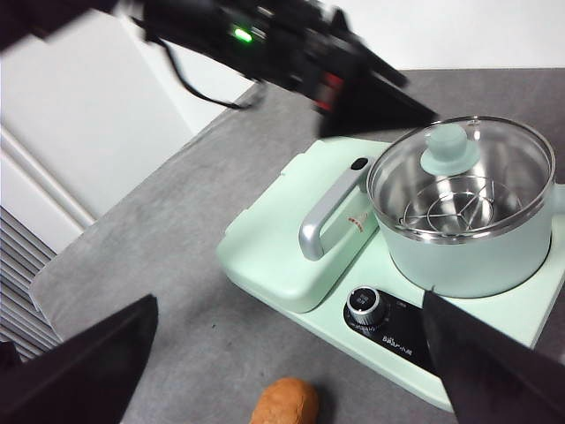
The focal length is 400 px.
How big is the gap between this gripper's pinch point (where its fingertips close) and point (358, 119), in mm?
200

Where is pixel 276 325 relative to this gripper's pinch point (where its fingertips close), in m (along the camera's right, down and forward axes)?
(-0.017, 0.116, 0.380)

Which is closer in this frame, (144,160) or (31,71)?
(31,71)

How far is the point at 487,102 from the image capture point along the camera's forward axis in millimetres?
657

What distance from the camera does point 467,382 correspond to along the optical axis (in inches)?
3.80

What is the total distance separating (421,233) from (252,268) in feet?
0.686

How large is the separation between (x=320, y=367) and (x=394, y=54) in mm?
674

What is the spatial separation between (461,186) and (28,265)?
1605 millimetres

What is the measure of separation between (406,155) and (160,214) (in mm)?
555

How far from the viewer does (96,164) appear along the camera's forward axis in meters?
1.533

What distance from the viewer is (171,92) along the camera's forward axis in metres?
1.611

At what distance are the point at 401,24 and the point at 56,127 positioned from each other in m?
1.207

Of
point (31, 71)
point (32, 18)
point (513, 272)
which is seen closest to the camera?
point (32, 18)

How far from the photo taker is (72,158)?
146.9cm

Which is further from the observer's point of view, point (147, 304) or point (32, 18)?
point (32, 18)

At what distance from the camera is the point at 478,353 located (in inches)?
3.57

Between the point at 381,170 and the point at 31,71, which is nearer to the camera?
the point at 381,170

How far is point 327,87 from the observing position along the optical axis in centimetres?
27.8

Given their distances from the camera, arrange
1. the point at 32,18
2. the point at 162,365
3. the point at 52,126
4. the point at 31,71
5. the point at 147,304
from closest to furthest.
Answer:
the point at 147,304, the point at 32,18, the point at 162,365, the point at 31,71, the point at 52,126

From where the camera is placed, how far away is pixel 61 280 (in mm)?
775

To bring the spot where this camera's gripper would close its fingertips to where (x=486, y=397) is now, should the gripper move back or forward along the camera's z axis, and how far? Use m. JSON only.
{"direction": "back", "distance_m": 0.034}

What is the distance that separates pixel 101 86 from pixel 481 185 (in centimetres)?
144.6

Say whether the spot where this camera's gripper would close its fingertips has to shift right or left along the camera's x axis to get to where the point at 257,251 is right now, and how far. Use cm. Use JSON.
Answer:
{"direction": "left", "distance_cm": 4.0}

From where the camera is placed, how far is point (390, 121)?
0.289 m

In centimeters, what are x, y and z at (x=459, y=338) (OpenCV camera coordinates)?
(4.2, 3.1, 9.8)

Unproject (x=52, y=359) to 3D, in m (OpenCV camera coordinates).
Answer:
(-0.050, 0.031, 0.084)

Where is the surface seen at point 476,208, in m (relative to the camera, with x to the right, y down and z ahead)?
(0.187, -0.002, 0.401)
